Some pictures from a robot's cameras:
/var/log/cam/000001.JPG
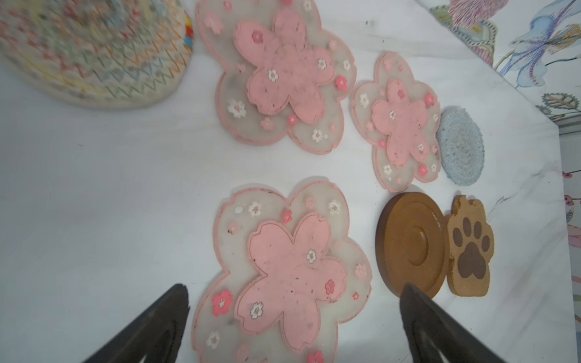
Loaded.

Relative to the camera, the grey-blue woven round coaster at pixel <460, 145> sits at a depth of 301 mm.
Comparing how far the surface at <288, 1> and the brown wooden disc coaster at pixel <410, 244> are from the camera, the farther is the brown wooden disc coaster at pixel <410, 244>.
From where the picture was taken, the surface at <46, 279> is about 122 mm away.
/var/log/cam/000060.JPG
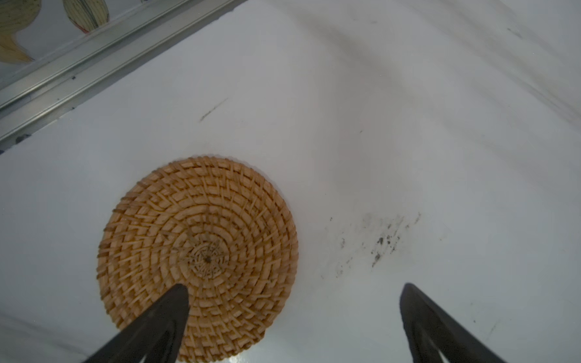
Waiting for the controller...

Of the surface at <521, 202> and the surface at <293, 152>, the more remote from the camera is the surface at <521, 202>.
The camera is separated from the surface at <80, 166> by 122 mm.
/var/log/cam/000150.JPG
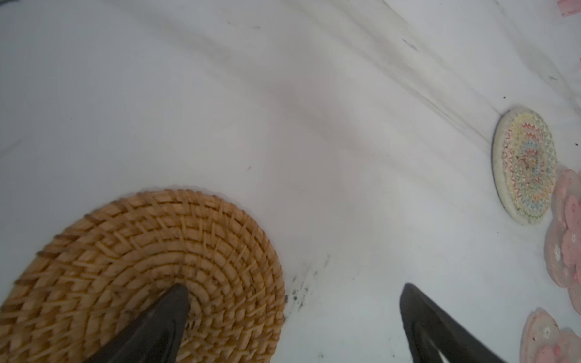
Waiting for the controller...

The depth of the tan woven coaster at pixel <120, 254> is 94 mm.
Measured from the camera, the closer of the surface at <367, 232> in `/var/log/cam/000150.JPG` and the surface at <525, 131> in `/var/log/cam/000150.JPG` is the surface at <367, 232> in `/var/log/cam/000150.JPG`.
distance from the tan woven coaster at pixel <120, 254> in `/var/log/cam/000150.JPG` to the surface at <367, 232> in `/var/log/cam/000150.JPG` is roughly 130 mm
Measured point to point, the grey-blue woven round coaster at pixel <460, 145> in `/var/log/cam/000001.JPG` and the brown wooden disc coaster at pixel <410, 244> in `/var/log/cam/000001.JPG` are 168 mm apart.
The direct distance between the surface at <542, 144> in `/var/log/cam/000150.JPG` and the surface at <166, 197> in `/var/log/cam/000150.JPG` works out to 335 mm.
